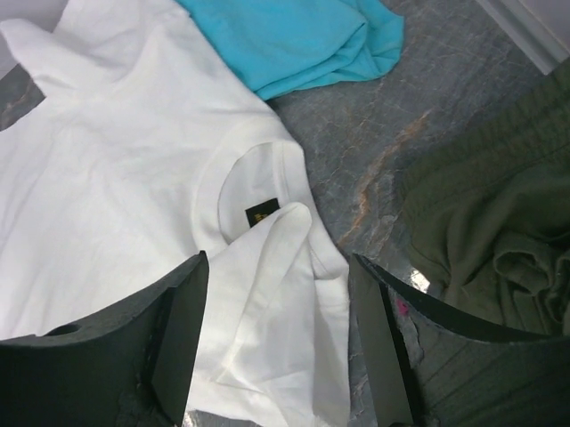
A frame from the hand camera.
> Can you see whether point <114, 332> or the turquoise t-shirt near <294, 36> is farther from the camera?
turquoise t-shirt near <294, 36>
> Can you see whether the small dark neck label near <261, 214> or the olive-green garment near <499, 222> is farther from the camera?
small dark neck label
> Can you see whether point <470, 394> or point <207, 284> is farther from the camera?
point <207, 284>
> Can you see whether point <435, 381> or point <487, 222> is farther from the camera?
point <487, 222>
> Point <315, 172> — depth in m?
0.326
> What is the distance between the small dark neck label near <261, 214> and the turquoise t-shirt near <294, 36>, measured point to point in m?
0.170
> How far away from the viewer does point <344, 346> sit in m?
0.303
